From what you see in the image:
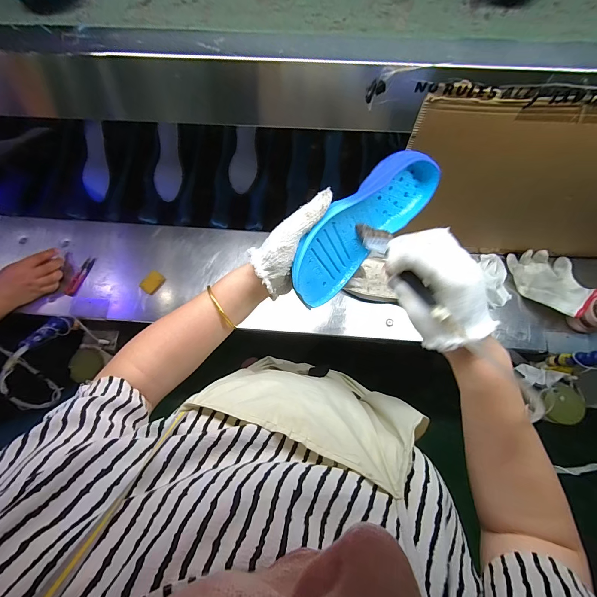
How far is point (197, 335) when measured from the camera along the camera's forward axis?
34.7 centimetres

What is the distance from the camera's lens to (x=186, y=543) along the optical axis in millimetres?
168

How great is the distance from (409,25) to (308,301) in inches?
13.13

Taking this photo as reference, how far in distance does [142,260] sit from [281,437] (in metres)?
0.660

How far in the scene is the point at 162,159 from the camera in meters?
0.830

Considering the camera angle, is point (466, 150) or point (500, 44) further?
point (466, 150)

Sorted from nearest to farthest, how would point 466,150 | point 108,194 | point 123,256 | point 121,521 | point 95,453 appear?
point 121,521, point 95,453, point 466,150, point 123,256, point 108,194

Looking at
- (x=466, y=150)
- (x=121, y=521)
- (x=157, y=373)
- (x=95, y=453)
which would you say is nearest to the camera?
(x=121, y=521)

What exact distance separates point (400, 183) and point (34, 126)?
1.042 m

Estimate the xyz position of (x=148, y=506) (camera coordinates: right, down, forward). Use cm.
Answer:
(-9.2, 12.7, 19.2)

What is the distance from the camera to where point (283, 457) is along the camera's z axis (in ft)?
0.824

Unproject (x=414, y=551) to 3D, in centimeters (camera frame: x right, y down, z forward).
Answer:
(7.3, 15.9, 19.6)

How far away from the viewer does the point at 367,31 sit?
0.352m

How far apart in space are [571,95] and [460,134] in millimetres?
239

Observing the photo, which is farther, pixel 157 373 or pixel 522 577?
pixel 157 373

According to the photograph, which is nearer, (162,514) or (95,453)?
(162,514)

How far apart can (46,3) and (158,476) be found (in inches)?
20.73

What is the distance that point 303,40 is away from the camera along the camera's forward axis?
34.5 centimetres

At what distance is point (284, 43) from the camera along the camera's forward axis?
34.6 centimetres

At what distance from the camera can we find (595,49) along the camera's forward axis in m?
0.336

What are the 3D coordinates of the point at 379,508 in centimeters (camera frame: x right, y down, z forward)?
(5.5, 14.1, 21.0)

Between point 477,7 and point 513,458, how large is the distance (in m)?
0.489

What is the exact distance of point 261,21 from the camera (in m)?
0.363
